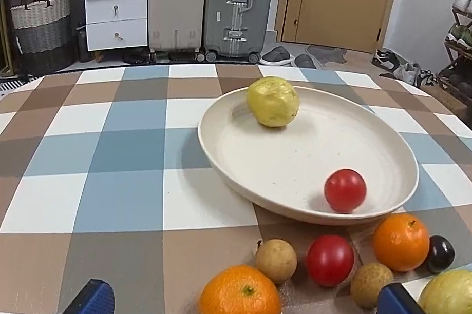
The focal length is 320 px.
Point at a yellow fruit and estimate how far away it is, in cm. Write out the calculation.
Pixel: (271, 100)
Edges: (259, 79), (288, 124)
Size in the image = sqrt((288 - 259)**2 + (124 - 79)**2) = 54 px
True size ~ 5.7 cm
Depth = focal length * true size / size in the image = 320 * 5.7 / 54 = 33.8 cm
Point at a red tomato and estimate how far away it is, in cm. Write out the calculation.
Pixel: (345, 190)
Edges: (329, 206), (360, 175)
Size in the image = sqrt((360 - 329)**2 + (206 - 175)**2) = 44 px
True size ~ 3.6 cm
Depth = focal length * true size / size in the image = 320 * 3.6 / 44 = 26.2 cm
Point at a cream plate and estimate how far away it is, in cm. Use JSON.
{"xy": [356, 137], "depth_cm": 35.3}
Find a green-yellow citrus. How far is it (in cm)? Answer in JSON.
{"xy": [456, 303], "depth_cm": 13.6}
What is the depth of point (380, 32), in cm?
240.4
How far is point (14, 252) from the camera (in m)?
0.192
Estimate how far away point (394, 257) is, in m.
0.207
